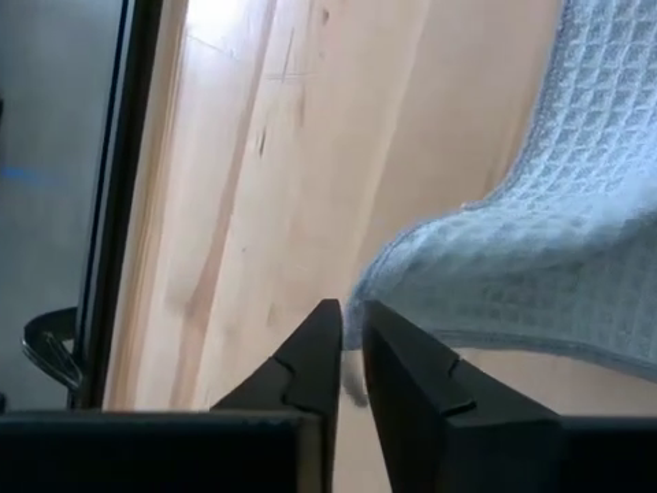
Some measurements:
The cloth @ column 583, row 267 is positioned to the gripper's right.
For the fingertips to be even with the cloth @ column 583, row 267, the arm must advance 4.2 cm.
